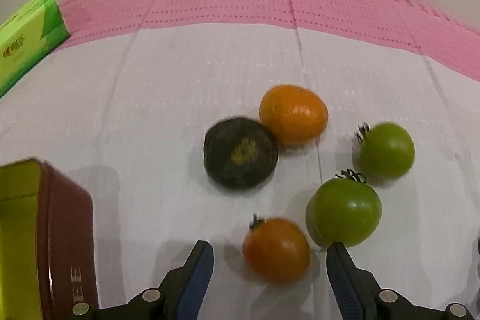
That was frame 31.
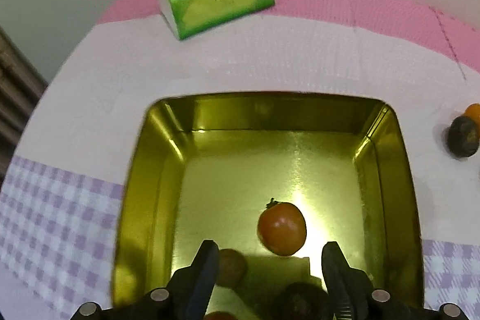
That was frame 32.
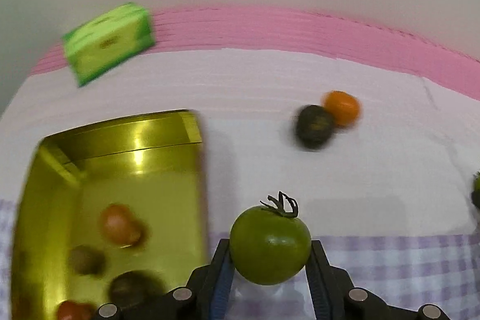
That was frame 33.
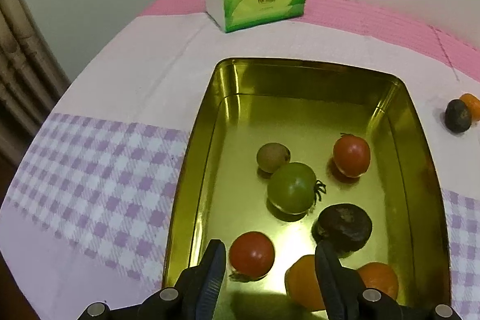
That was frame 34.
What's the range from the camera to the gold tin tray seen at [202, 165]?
I'd estimate 19.3 centimetres.
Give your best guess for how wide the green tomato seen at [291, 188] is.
Something like 3.3 centimetres.
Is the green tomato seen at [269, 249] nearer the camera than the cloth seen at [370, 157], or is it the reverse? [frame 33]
The green tomato is closest.
